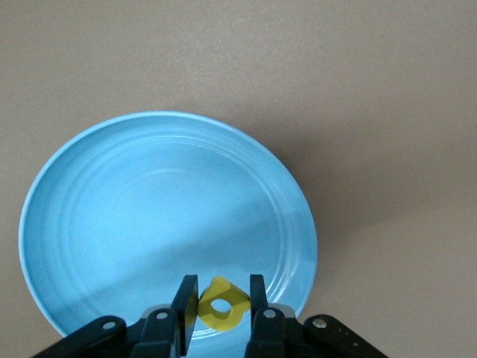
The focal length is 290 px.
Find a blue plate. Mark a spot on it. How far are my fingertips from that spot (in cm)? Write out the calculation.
Where the fingertips would meet: at (222, 291), depth: about 16.4 cm
Blue plate: at (153, 198), depth: about 20.5 cm
Forward = object depth - fingertip depth = 20.5 - 16.4 = 4.1 cm
Right of the fingertips: about -5.2 cm
Down from the fingertips: about -5.1 cm
Straight-line distance = sqrt(forward^2 + right^2 + down^2) = sqrt(4.1^2 + (-5.2)^2 + (-5.1)^2) = 8.4 cm
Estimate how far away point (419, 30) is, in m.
0.190
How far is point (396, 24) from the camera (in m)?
0.188
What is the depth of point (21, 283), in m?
0.222
